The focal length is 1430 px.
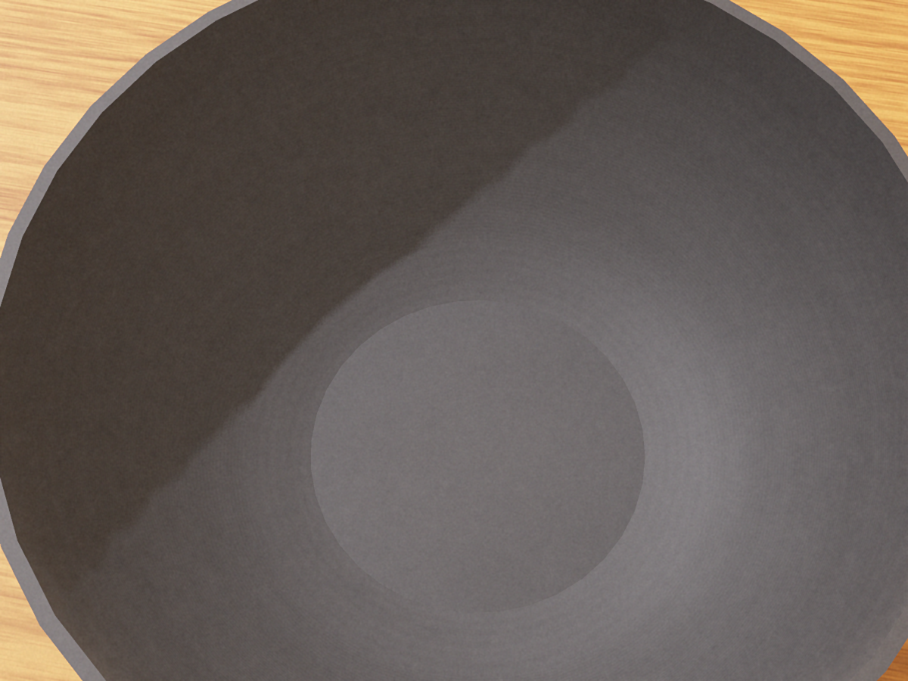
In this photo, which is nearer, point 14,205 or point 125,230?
point 125,230

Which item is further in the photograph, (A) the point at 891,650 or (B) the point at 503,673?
(B) the point at 503,673

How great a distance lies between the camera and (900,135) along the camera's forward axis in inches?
14.27

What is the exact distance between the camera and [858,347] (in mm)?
299

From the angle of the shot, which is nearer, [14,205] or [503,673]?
[503,673]

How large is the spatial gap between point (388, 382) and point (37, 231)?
0.290 ft

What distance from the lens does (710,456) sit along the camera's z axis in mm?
319

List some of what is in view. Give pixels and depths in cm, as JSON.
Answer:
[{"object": "bowl", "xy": [464, 353], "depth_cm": 33.4}]

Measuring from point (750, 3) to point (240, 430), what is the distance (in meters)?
0.178

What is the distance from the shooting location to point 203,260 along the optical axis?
323 millimetres

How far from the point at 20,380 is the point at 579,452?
123mm

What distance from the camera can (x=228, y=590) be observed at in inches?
11.78

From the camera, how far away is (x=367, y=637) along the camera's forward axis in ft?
0.994

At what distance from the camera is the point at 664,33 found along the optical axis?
313mm

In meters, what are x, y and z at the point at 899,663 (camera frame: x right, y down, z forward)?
(0.095, 0.069, 0.305)

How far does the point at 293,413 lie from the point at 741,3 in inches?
6.49

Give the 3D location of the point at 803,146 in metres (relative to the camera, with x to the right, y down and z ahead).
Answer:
(0.074, -0.041, 0.305)

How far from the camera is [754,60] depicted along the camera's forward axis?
0.303 meters
